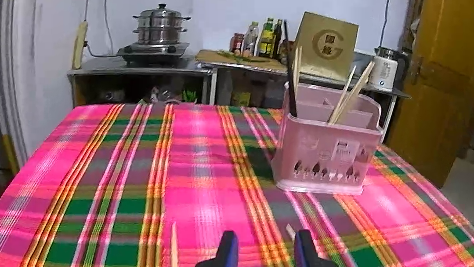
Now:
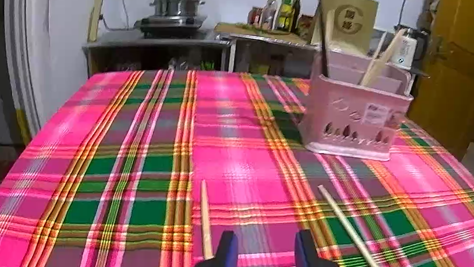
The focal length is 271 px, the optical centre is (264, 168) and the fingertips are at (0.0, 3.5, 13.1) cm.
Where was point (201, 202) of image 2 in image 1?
[171, 246]
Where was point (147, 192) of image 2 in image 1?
[121, 233]
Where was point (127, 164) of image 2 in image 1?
[103, 205]
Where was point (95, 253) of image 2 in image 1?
out of view
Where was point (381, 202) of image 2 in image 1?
[349, 240]
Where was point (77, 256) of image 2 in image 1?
out of view
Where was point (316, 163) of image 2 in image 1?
[286, 202]
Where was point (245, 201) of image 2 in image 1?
[213, 244]
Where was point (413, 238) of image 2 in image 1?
out of view
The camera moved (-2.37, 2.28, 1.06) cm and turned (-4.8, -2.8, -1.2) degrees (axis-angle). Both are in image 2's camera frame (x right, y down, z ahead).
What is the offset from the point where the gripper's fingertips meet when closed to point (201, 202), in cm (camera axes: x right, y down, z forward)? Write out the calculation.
Same point in image 1: (171, 246)
Lens distortion: too large to triangulate
Depth by eye ≈ 27.1 cm
Right of the camera ≈ -6.5 cm
Down from the camera ≈ 3.5 cm
Offset = (right, down, depth) - fingertips = (-6.5, 3.5, 27.1) - (0.0, 3.5, 13.1) = (-6.5, 0.0, 14.0) cm
Between the fingers? no
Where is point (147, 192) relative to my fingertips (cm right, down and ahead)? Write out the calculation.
Same point in image 1: (121, 233)
Lens distortion: too large to triangulate
Depth by eye ≈ 26.9 cm
Right of the camera ≈ -12.4 cm
Down from the camera ≈ 2.5 cm
Offset = (right, down, depth) - fingertips = (-12.4, 2.5, 26.9) - (0.0, 3.5, 13.1) = (-12.4, -1.0, 13.8) cm
Between the fingers? no
